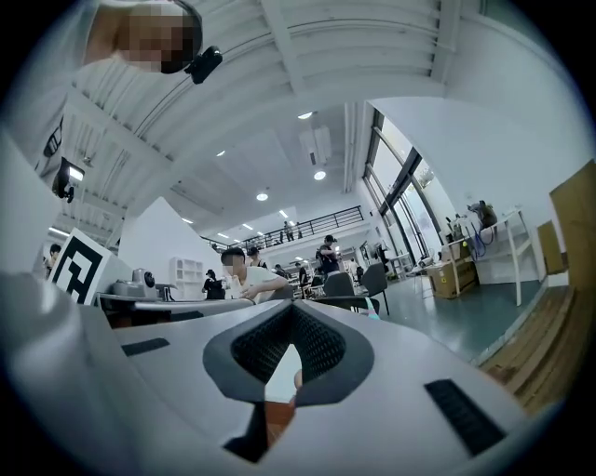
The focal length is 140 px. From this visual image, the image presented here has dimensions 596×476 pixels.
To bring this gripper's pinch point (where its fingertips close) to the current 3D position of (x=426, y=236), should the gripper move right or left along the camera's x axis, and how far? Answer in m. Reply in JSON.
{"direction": "right", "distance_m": 3.169}

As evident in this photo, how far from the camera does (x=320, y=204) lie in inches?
276.74

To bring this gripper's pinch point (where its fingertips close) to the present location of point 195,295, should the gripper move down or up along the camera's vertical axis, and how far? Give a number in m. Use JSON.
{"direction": "down", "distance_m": 1.753}

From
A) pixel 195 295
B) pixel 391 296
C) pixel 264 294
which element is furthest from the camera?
pixel 195 295

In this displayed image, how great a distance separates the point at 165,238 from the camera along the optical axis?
2.985 metres

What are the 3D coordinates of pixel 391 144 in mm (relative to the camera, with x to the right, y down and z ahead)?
(2532, -2346, 2935)

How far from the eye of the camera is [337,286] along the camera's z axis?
181.9cm

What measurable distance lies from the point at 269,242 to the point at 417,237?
6.197m

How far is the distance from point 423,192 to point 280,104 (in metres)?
3.322

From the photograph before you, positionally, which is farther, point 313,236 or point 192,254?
point 313,236

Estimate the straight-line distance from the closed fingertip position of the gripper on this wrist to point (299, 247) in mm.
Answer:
6499

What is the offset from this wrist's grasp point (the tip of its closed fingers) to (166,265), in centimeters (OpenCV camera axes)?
(-333.9, 78.9, 271.5)

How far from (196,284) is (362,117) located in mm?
6812

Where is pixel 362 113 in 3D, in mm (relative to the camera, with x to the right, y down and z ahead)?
(1822, -3255, 2935)

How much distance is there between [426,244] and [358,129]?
3.814 m

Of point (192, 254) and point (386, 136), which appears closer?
point (386, 136)

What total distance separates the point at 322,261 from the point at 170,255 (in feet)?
12.863

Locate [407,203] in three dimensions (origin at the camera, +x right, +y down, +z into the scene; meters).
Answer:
(3.011, -0.807, 3.176)

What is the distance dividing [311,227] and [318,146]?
11.702 feet

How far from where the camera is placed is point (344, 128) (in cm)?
395.6

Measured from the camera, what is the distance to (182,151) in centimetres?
134.8

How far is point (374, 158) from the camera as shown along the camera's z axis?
416.0 centimetres

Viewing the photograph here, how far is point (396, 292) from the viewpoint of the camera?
2.678m

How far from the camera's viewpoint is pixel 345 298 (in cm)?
79.5

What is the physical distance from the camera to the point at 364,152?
4.314 meters

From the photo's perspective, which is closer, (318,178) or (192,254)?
(192,254)

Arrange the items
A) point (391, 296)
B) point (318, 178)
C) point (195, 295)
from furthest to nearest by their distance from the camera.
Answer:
point (318, 178) → point (195, 295) → point (391, 296)
